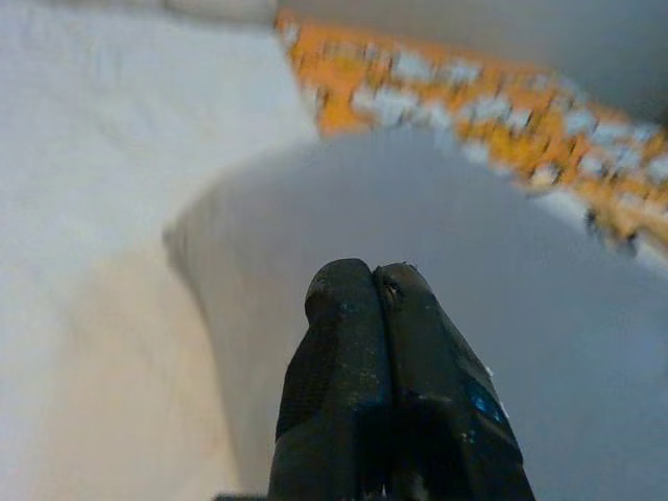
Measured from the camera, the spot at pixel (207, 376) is 0.30 m away.
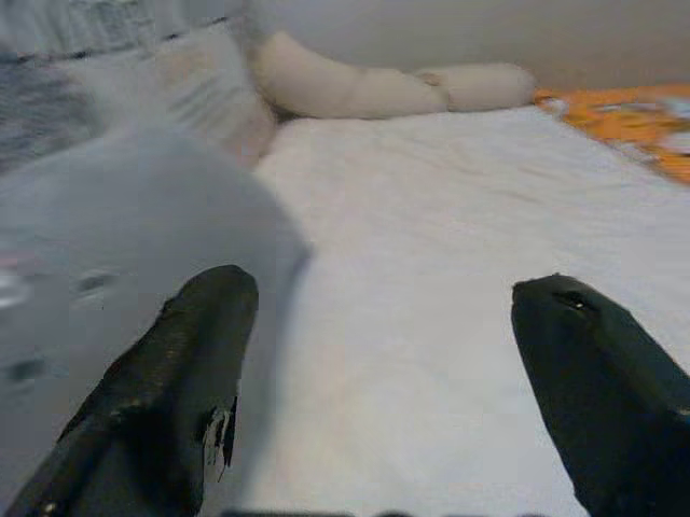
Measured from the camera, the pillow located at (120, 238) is 0.27 m away.
